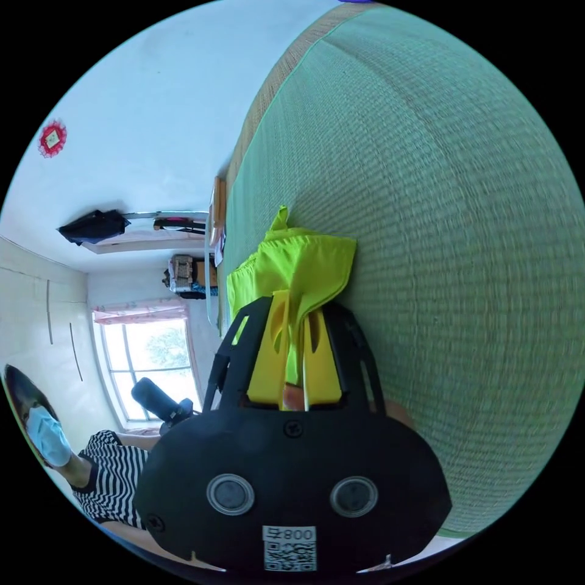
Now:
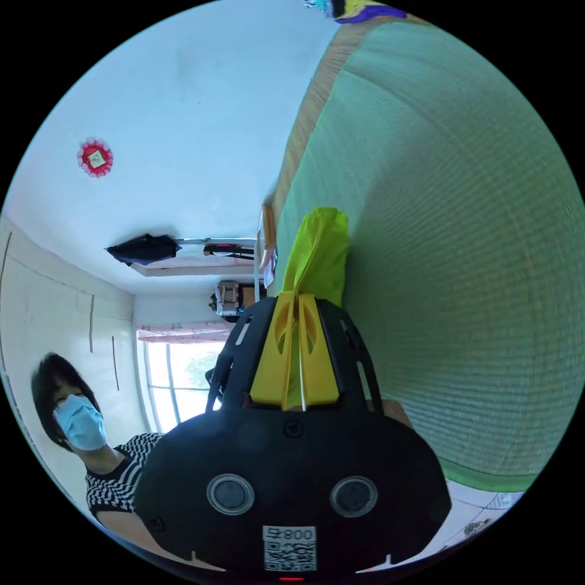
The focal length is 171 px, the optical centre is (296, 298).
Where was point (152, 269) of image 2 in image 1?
[103, 246]
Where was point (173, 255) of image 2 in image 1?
[123, 231]
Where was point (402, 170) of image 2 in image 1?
[346, 158]
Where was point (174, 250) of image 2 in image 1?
[123, 225]
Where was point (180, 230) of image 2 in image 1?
[129, 204]
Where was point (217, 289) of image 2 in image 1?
[170, 264]
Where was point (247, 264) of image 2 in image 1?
[199, 238]
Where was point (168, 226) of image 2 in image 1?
[117, 201]
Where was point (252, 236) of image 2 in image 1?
[204, 209]
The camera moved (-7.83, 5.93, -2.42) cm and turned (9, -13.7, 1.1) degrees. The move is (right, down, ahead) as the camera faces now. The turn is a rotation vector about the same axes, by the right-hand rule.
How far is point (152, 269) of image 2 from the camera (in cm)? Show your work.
Match in image 1: (103, 246)
Lens distortion: too large to triangulate
Depth ≈ 288.5 cm
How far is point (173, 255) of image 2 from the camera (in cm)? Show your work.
Match in image 1: (123, 231)
Lens distortion: too large to triangulate
Depth ≈ 187.8 cm
